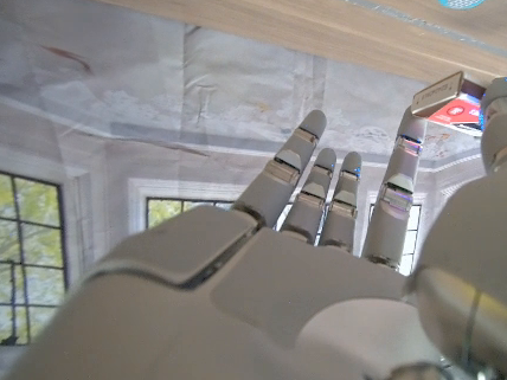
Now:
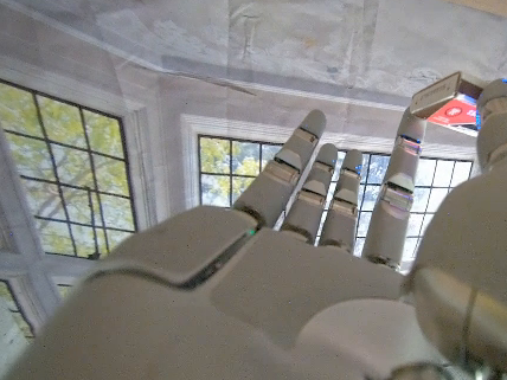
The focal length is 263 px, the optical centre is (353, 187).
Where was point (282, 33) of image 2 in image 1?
[236, 100]
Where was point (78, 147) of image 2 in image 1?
[5, 217]
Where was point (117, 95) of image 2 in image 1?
[57, 162]
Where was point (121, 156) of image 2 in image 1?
[56, 224]
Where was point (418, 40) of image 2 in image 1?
[363, 104]
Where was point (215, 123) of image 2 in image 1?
[165, 185]
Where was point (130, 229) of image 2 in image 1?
[59, 303]
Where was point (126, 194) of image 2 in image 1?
[58, 265]
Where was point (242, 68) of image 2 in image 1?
[195, 131]
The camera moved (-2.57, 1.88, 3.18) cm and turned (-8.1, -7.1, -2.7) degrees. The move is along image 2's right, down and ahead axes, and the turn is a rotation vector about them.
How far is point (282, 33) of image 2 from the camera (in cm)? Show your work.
Same point in image 1: (236, 100)
Lens distortion: small, but non-square pixels can throw off triangulation
Depth by eye ≈ 46.6 cm
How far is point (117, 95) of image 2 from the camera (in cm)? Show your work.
Same point in image 1: (57, 162)
Lens distortion: small, but non-square pixels can throw off triangulation
Depth by eye ≈ 42.7 cm
